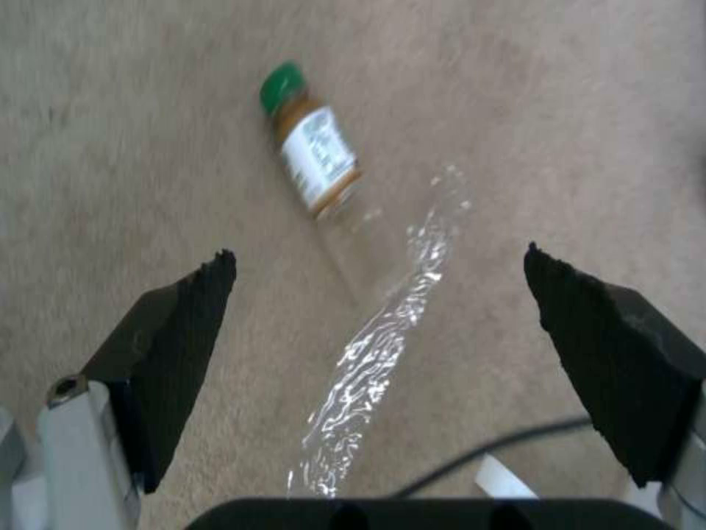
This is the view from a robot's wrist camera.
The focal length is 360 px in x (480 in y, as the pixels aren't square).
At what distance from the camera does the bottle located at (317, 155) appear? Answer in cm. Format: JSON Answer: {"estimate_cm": 26.9}
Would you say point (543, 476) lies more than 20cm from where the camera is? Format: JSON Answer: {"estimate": true}
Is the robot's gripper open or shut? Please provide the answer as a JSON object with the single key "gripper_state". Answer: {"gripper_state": "open"}
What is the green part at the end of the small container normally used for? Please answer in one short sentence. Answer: It is a cap used to close the container and keep its contents inside.
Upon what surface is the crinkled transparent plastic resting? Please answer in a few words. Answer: On the beige carpet
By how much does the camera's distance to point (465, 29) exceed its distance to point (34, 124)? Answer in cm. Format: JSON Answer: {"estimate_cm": 8.4}
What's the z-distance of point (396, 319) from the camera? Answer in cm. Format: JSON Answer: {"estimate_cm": 31.7}
